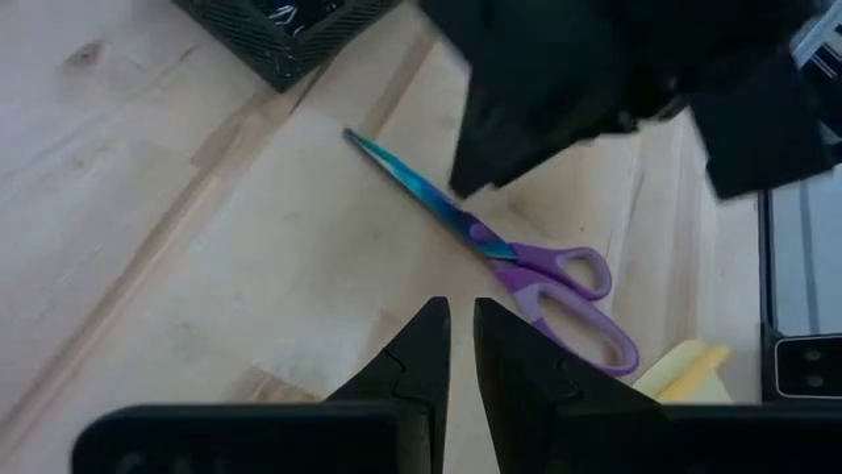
Verify: TCP axis passes within 3 cm of the scissors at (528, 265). (yes/no) No.
How much farther forward along the tool axis is the scissors than the fingertips (cm)? Reply in plain English. 12.8 cm ahead.
